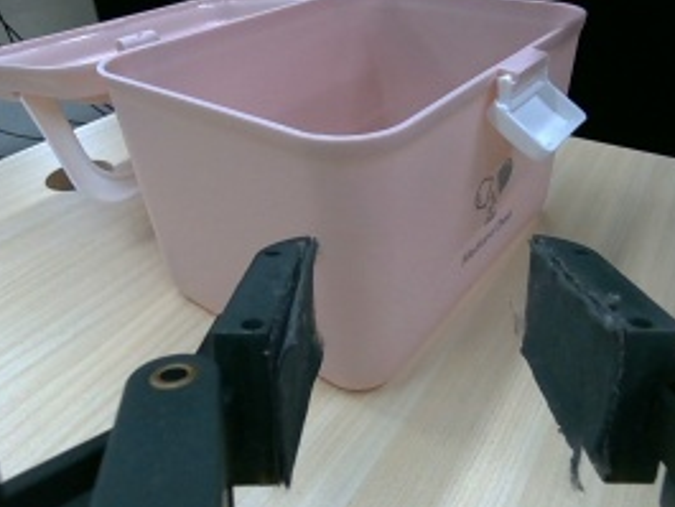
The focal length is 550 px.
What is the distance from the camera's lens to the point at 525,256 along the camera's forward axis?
32.9 cm

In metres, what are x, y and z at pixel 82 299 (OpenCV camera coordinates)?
(-0.140, 0.025, 0.316)

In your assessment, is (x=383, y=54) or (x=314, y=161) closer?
(x=314, y=161)

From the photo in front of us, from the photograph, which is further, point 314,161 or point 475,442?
point 475,442

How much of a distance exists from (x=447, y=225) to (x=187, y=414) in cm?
18.4

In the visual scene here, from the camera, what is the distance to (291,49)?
337 millimetres

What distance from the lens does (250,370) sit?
0.08 metres

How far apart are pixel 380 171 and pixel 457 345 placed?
0.12 metres

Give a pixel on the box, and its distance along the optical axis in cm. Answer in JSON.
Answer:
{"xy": [347, 189], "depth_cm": 18.2}

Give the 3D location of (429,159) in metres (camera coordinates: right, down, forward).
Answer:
(0.033, -0.034, 0.198)

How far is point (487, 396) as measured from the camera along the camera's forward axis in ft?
0.81

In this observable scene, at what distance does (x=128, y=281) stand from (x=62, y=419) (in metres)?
0.10

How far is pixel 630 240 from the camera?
336 mm

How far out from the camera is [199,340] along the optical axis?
285 millimetres

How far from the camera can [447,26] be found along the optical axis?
1.152 feet

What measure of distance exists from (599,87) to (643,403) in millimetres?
907

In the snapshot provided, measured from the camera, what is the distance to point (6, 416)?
25.4 cm

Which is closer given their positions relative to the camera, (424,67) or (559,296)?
(559,296)
